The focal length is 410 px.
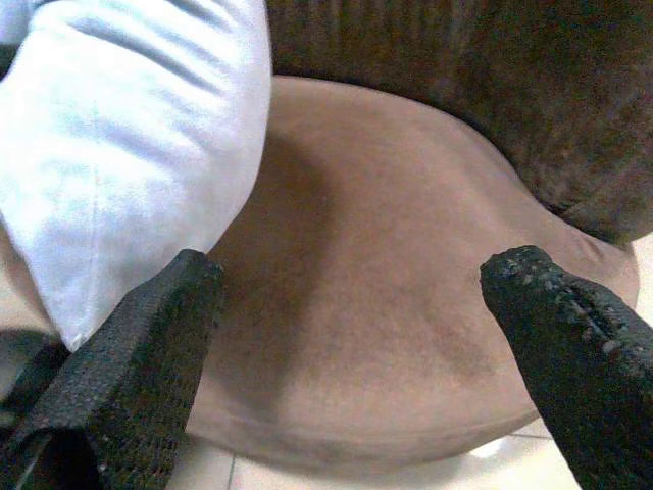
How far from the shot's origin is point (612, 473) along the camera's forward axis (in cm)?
6.4

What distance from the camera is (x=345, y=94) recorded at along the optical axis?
602mm

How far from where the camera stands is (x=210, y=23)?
0.20 metres

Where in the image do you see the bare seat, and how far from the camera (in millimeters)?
(378,276), 394 millimeters

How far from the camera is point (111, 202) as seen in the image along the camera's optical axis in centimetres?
14.2

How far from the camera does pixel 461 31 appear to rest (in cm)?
53.8

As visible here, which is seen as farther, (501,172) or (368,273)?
(501,172)

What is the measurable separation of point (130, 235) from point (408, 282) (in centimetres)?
29.3

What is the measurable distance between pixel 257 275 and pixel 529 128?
15.07 inches

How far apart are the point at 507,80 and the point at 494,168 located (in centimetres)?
11.5

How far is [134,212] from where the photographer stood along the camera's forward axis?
0.15 m

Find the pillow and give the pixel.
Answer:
[133, 144]

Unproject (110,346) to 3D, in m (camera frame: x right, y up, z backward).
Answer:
(-0.033, -0.016, -0.064)

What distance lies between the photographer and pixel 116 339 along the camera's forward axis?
0.07m

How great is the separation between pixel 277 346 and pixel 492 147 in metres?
0.40

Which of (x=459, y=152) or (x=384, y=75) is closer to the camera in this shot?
(x=459, y=152)

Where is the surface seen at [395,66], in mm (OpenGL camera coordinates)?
(101, 256, -597)

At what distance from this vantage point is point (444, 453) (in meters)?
0.38

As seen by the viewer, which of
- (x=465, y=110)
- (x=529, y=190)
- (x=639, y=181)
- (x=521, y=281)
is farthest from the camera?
(x=465, y=110)
